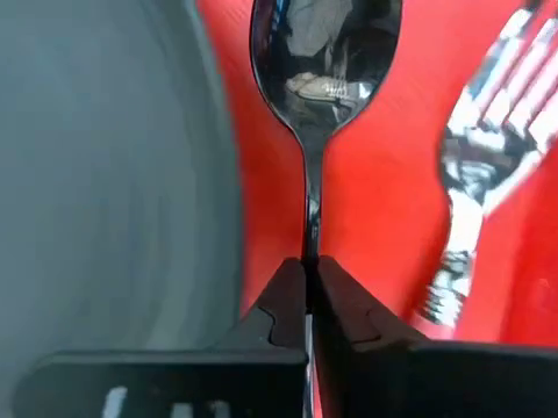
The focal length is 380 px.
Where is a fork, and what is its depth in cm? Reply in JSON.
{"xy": [535, 77], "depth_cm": 10.2}
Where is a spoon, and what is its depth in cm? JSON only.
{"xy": [323, 41], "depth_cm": 9.7}
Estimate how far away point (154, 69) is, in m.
0.115
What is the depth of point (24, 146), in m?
0.126
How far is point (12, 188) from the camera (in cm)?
13.0
